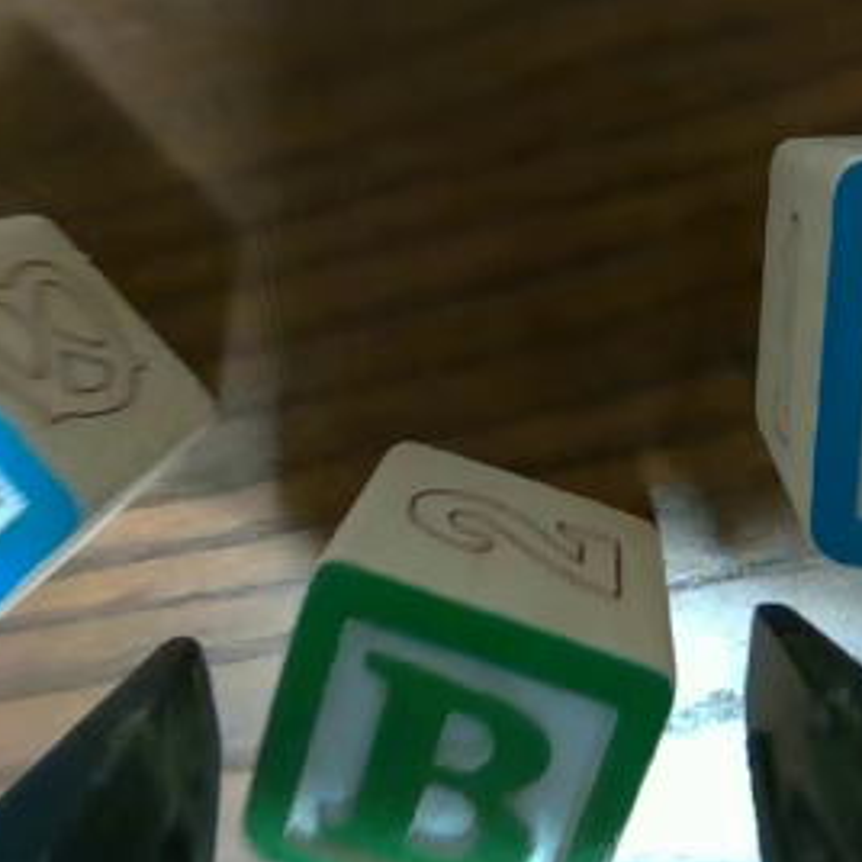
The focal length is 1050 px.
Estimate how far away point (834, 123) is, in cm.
9.9
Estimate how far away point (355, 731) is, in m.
0.086
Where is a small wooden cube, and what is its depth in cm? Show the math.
Position in the image: (480, 677)
Edge pixels: (292, 636), (652, 756)
Span in pixels = sqrt((652 - 292)**2 + (756 - 636)**2) = 379 px
True span ~ 3.0 cm
Distance = focal length * true span / span in pixels = 1050 * 3.0 / 379 = 8.3 cm
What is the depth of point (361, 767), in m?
0.086
